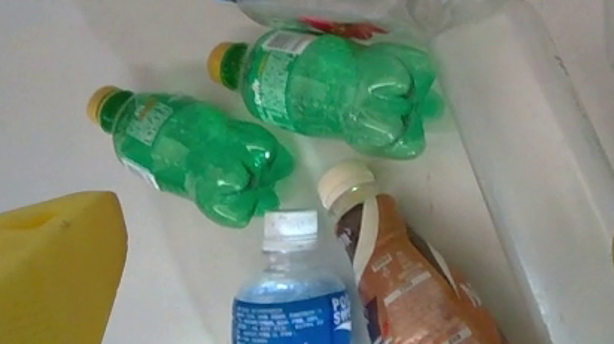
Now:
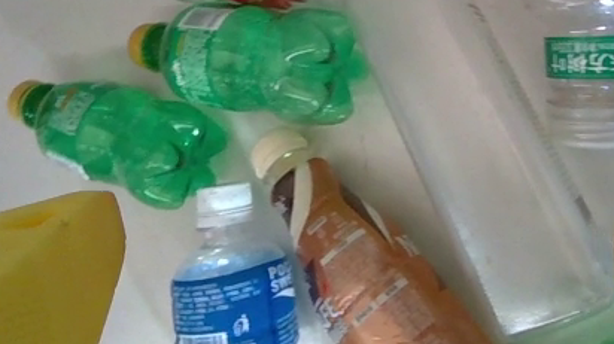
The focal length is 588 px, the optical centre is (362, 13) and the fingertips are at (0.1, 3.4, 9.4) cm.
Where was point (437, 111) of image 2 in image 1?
[517, 161]
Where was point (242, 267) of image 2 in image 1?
[305, 295]
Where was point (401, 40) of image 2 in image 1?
[484, 85]
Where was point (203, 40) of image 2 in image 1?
[286, 63]
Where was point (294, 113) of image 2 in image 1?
[367, 144]
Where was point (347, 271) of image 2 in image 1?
[411, 314]
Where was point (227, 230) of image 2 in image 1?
[291, 256]
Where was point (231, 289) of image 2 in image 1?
[296, 316]
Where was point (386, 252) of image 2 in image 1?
[451, 299]
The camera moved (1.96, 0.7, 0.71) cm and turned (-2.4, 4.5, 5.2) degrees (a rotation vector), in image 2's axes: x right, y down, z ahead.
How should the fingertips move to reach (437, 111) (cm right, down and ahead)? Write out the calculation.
Match in image 1: (517, 161)
Lens distortion: small
Corrected for the turn = (517, 161) rotated by (2.4, -4.5, -5.2) degrees = (479, 121)
Disparity in x = 479 - 437 = 42 px
Pixels from centre = 479 - 362 = 117 px
Depth = (focal length × move right - pixels from centre × move ahead) / disparity = (588 × 1.96 - 117 × 0.71) / 42 = (1152.48 - 83.07) / 42 = 1069.41 / 42 = 25.5 cm
Right of the camera = (x - centre x) × depth / focal length = (437 - 362) × 25.5 / 588 = 3.3 cm
Down from the camera = (y - centre y) × depth / focal length = (111 - 13) × 25.5 / 588 = 4.2 cm
Offset = (right, down, depth) - fingertips = (3.3, 4.2, 25.5) - (0.1, 3.4, 9.4) = (3.2, 0.8, 16.1) cm
Between the fingers? no
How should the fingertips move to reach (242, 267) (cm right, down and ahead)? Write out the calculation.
Match in image 1: (305, 295)
Lens distortion: small
Corrected for the turn = (305, 295) rotated by (2.4, -4.5, -5.2) degrees = (284, 274)
Disparity in x = 284 - 242 = 42 px
Pixels from centre = 284 - 362 = -78 px
Depth = (focal length × move right - pixels from centre × move ahead) / disparity = (588 × 1.96 - (-78) × 0.71) / 42 = (1152.48 - (-55.38)) / 42 = 1207.86 / 42 = 28.8 cm
Right of the camera = (x - centre x) × depth / focal length = (242 - 362) × 28.8 / 588 = -5.9 cm
Down from the camera = (y - centre y) × depth / focal length = (267 - 13) × 28.8 / 588 = 12.4 cm
Offset = (right, down, depth) - fingertips = (-5.9, 12.4, 28.8) - (0.1, 3.4, 9.4) = (-6.0, 9.0, 19.4) cm
Between the fingers? no
